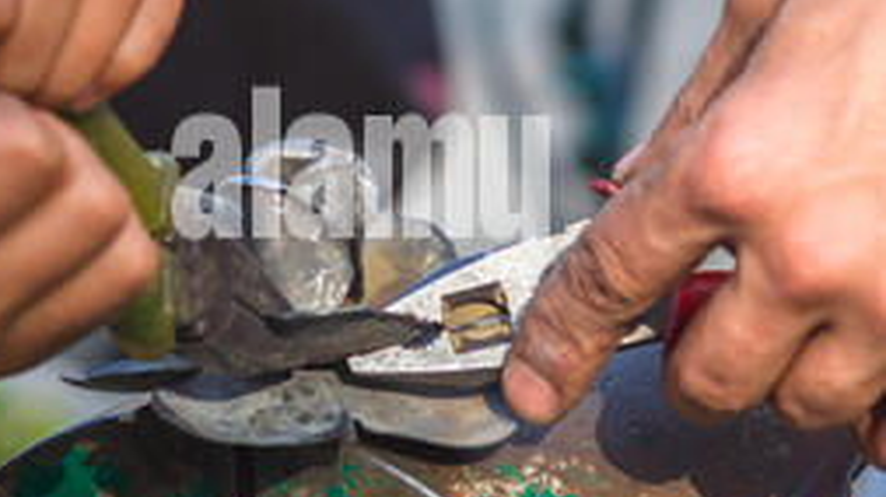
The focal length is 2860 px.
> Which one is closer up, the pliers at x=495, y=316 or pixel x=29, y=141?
Pixel x=29, y=141
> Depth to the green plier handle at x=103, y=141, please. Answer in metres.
0.64 meters
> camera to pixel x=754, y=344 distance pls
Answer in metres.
0.68 meters
